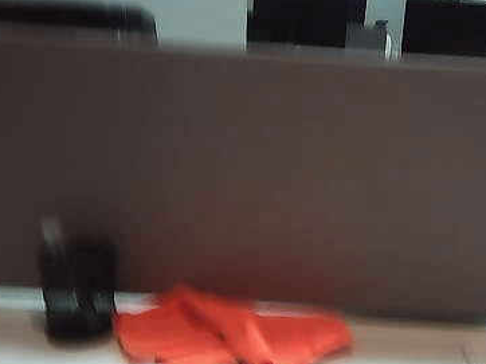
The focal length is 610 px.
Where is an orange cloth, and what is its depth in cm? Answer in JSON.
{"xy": [232, 332], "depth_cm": 73.2}
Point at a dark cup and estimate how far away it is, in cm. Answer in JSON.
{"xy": [77, 289], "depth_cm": 73.7}
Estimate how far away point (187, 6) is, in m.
2.261
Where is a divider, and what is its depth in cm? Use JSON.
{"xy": [408, 183], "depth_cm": 75.2}
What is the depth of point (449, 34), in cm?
413.8
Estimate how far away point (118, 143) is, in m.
0.736
